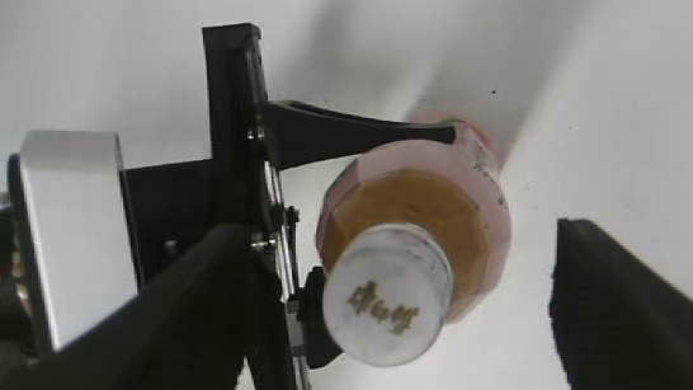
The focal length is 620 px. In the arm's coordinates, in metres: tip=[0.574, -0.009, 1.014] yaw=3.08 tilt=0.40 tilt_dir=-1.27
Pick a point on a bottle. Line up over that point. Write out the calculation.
Bottle: pixel (425, 206)
Where the gripper would land: (412, 250)
Error right in the picture: about 0.000 m
Error up in the picture: about 0.004 m
Picture right, in the arm's axes = (cos(yaw), sin(yaw)) = (cos(3.08), sin(3.08)) = (-0.998, 0.062)
Picture up, in the arm's axes = (-sin(yaw), cos(yaw)) = (-0.062, -0.998)
Move = error right * picture right + error up * picture up = 0.000 * (-0.998, 0.062) + 0.004 * (-0.062, -0.998) = (0.000, -0.004) m
New position = tip + move = (0.574, -0.009) + (0.000, -0.004) = (0.574, -0.013) m
Distance to move = sqrt(0.000^2 + (-0.004)^2) = 0.004 m
Lined up before moving (within 0.02 m)? 0.004 < 0.02, so yes
